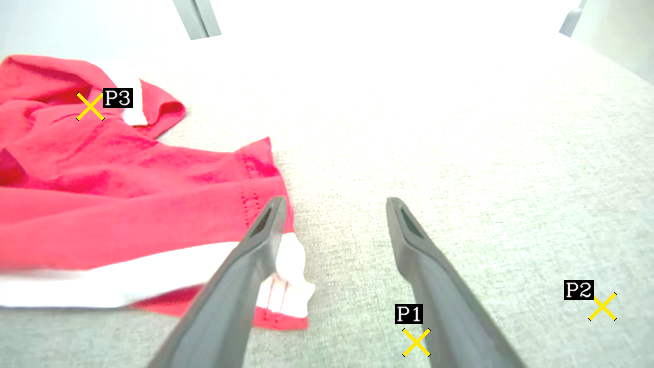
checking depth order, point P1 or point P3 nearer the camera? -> point P1
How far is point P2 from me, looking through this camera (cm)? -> 9.3
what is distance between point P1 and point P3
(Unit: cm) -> 22.5
